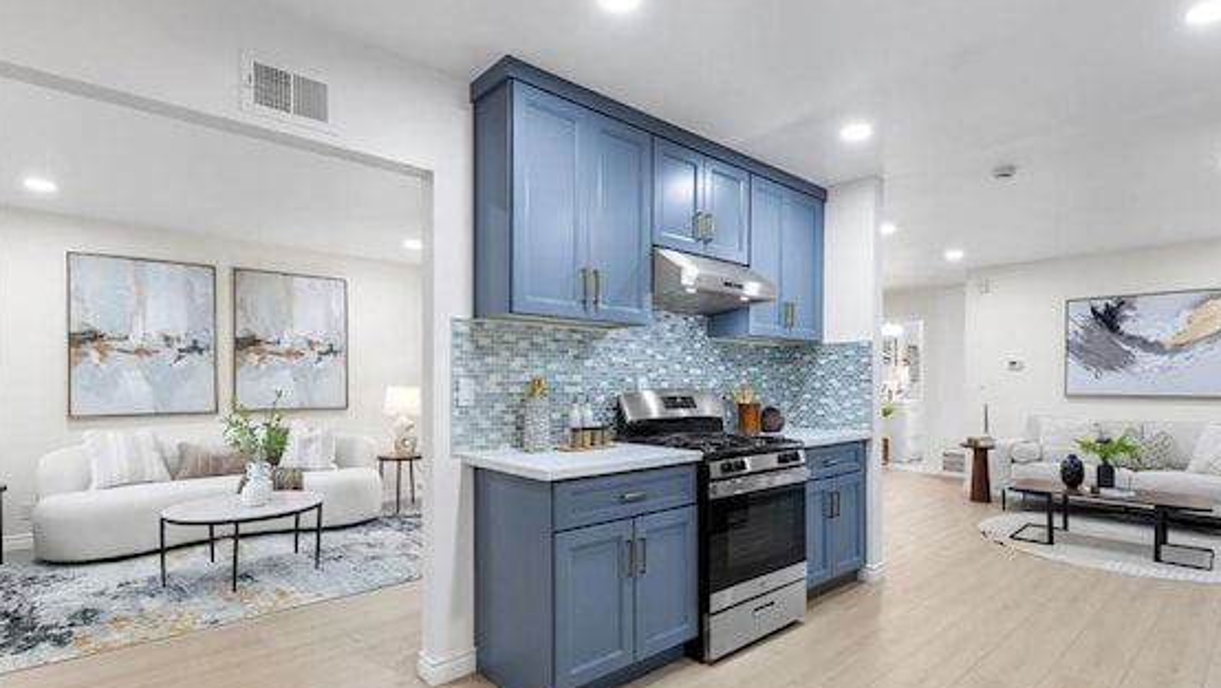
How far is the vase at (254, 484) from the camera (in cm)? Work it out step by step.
Edge pixels: (256, 461), (256, 507)
True size: about 29.7 cm
Apparent size = 507 - 461 = 46 px
Focal length: about 630 px
Depth = focal length * true size / apparent size = 630 * 29.7 / 46 = 406.8 cm
